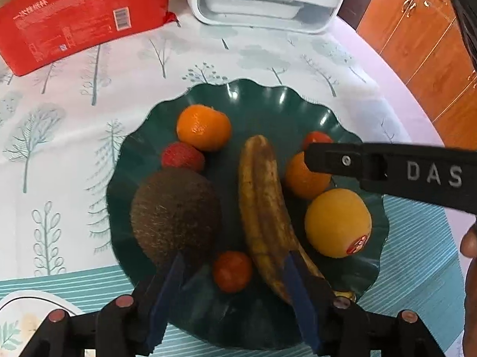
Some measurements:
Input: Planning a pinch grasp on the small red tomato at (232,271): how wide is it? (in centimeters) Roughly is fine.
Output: About 3 cm, judging by the image.
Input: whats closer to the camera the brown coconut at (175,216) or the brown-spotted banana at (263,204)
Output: The brown coconut, I think.
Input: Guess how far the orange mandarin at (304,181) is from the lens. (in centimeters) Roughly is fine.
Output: Estimated at 18 cm.
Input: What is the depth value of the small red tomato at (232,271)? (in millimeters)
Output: About 157 mm from the camera.
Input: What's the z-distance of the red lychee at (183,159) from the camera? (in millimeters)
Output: Looks like 180 mm.
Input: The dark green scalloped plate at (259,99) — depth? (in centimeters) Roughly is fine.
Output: About 23 cm from the camera.
